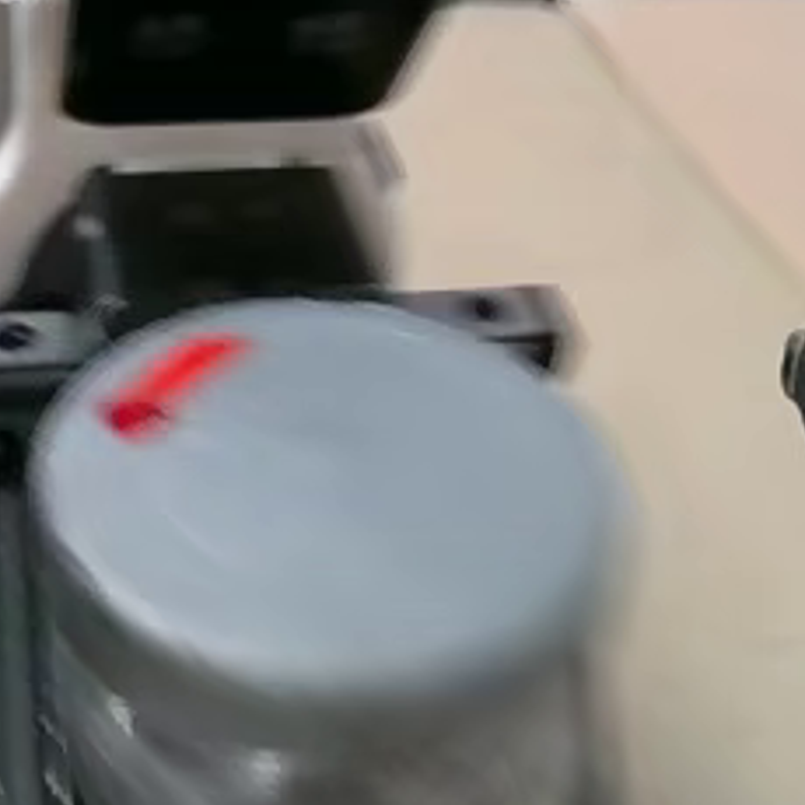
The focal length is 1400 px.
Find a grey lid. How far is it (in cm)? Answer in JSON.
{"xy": [362, 530], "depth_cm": 10.1}
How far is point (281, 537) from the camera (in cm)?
10.1
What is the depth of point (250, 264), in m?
0.18
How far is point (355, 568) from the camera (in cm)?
9.8
